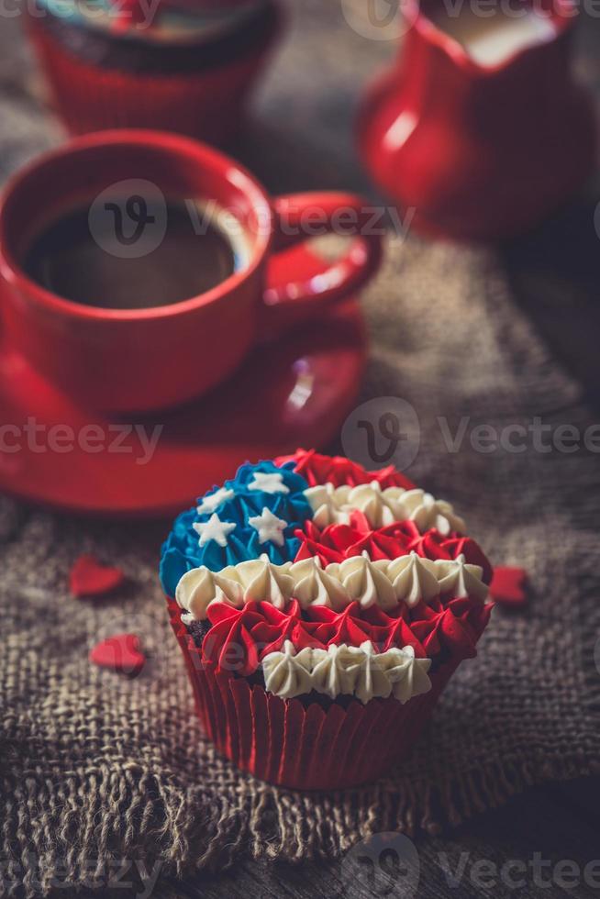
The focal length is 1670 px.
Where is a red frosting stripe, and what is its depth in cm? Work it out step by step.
Location: (339, 627)
Edge pixels: (205, 638), (485, 625)
Apparent size = sqrt((485 - 205)**2 + (638 - 625)**2) = 280 px
Actual size ~ 6.1 cm
Distance = focal length * actual size / apparent size = 1670 * 6.1 / 280 = 36.4 cm
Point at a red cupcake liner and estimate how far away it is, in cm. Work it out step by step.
Location: (300, 728)
Edge pixels: (195, 706), (410, 748)
Apparent size = sqrt((410 - 195)**2 + (748 - 706)**2) = 219 px
Actual size ~ 4.9 cm
Distance = focal length * actual size / apparent size = 1670 * 4.9 / 219 = 37.4 cm
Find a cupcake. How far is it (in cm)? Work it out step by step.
Location: (320, 615)
Edge pixels: (301, 788), (339, 458)
Apparent size = sqrt((339 - 301)**2 + (788 - 458)**2) = 332 px
Actual size ~ 7.3 cm
Distance = focal length * actual size / apparent size = 1670 * 7.3 / 332 = 36.7 cm
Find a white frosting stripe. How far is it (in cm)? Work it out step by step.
Location: (329, 582)
Edge pixels: (178, 588), (481, 577)
Apparent size = sqrt((481 - 178)**2 + (588 - 577)**2) = 303 px
Actual size ~ 6.6 cm
Distance = focal length * actual size / apparent size = 1670 * 6.6 / 303 = 36.4 cm
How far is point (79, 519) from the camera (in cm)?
44.8
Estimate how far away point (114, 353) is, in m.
0.426
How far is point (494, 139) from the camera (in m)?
0.501
